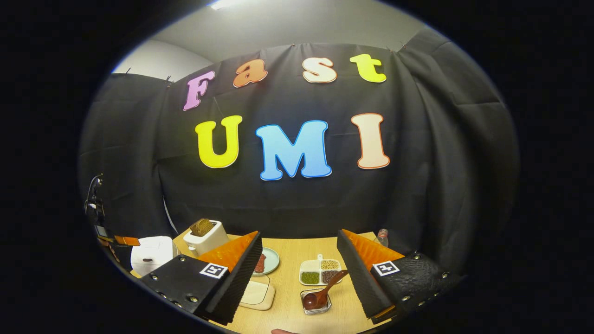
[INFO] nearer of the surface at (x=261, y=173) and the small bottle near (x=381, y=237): The small bottle near (x=381, y=237)
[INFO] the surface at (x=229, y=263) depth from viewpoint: 76 millimetres
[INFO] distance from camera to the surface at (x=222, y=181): 742 millimetres
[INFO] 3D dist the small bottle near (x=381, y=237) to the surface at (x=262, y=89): 910 millimetres
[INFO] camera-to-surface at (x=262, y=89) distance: 678 millimetres
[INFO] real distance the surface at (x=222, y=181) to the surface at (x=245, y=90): 586 millimetres
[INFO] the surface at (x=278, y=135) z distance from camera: 698 millimetres
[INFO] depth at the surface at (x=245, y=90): 684 millimetres
